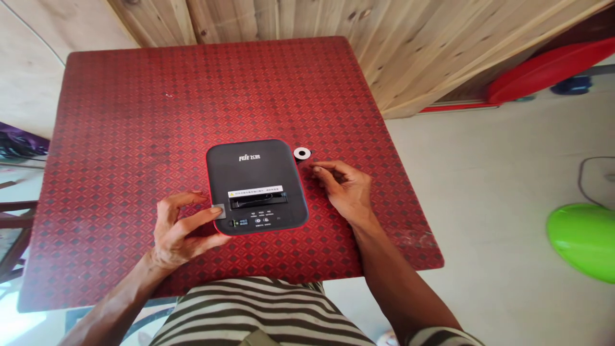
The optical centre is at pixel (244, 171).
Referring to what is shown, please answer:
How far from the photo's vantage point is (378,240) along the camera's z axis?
0.232 metres

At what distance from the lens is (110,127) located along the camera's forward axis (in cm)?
33.3

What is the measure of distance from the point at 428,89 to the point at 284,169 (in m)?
1.329

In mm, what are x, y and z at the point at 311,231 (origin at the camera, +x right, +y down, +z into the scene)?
(123, 145, 283)

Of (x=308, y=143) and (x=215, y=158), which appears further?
(x=308, y=143)

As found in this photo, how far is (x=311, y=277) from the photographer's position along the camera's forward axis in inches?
10.40

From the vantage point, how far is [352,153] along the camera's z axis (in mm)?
323

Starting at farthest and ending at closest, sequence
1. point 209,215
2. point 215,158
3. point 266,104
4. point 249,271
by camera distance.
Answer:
1. point 266,104
2. point 249,271
3. point 215,158
4. point 209,215

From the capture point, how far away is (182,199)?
199mm

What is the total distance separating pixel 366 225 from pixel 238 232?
201mm

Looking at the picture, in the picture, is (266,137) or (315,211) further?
(266,137)

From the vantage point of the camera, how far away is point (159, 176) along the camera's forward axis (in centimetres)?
30.7

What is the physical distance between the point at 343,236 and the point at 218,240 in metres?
0.230

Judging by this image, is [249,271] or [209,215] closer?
[209,215]

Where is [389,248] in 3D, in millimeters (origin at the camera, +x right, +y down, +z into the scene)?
(215, 151, 228)

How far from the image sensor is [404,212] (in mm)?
299

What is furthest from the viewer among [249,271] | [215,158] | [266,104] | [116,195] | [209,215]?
[266,104]

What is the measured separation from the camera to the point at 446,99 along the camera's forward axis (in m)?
1.276

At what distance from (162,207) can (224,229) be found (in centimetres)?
8.6

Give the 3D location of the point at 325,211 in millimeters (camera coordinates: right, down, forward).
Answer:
(154, 101, 294)

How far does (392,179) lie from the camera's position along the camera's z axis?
313mm

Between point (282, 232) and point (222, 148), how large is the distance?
225mm

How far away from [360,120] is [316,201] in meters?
0.262
